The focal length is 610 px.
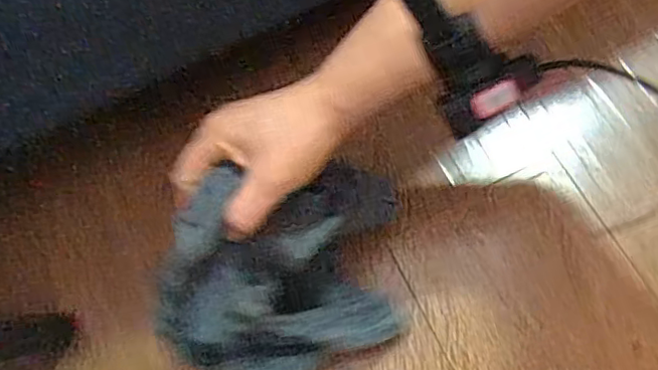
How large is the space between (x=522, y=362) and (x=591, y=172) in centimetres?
17.3

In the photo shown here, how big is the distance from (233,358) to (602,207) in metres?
0.317

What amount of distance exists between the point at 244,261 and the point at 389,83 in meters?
0.151

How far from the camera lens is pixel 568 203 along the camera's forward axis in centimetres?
50.1

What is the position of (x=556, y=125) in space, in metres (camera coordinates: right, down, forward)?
(0.205, -0.053, 0.525)

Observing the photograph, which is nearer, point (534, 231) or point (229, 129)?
point (229, 129)

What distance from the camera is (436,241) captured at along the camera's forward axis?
1.662 ft

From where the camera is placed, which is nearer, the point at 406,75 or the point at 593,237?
the point at 406,75

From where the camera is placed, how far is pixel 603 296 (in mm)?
465

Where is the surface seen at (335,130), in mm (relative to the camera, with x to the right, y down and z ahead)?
(4, -34, 373)

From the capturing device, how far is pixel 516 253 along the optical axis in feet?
1.616

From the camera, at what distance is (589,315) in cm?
46.1

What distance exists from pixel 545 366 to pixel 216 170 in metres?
0.284

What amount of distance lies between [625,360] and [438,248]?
0.165 meters

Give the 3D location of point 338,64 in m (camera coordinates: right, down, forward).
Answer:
(0.006, -0.073, 0.368)

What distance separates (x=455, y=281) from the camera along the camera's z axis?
49.4 cm

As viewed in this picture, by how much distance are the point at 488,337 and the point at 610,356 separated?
0.302ft

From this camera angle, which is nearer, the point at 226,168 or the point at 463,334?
the point at 226,168

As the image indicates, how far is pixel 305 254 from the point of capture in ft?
1.386

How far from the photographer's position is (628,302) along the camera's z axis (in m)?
0.460

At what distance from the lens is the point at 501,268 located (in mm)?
490
